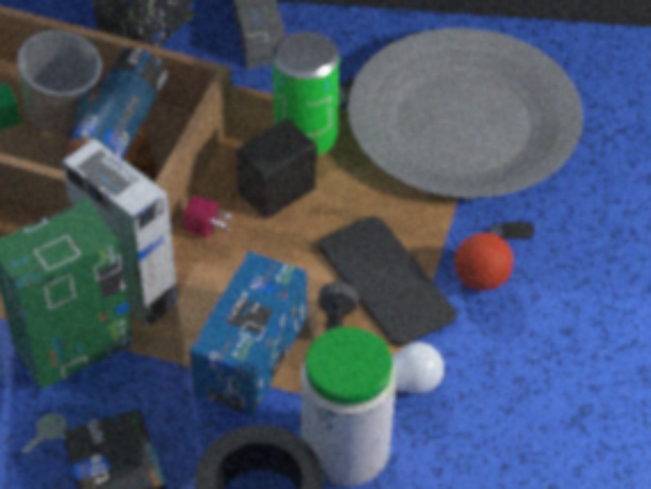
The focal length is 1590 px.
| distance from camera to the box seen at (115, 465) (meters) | 1.39 |
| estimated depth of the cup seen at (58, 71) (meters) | 1.65 |
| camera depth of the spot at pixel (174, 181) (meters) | 1.57 |
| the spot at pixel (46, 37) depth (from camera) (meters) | 1.62 |
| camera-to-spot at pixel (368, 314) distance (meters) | 1.53 |
